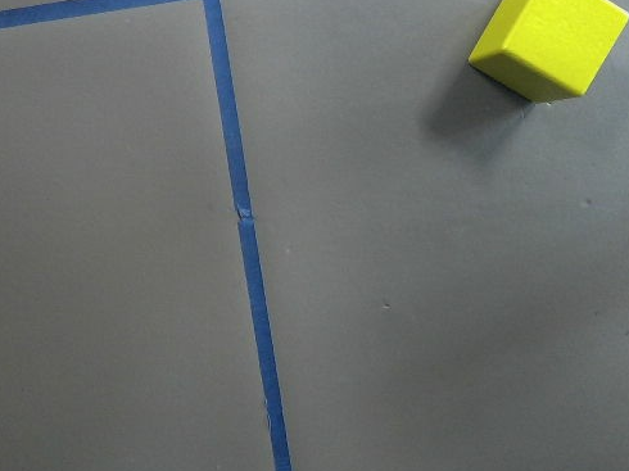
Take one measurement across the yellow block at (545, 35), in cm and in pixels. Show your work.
True size ≈ 6.3 cm
Edge pixels: (499, 8), (599, 67)
Size in pixels = sqrt((599 - 499)^2 + (67 - 8)^2) = 116 px
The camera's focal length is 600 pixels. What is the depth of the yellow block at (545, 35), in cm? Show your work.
Depth = focal length * true size / size in pixels = 600 * 6.3 / 116 = 32.6 cm
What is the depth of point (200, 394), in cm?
36.6
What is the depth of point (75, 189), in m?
0.354
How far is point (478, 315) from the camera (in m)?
0.365
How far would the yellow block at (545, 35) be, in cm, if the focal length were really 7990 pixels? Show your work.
Depth = focal length * true size / size in pixels = 7990 * 6.3 / 116 = 433.9 cm
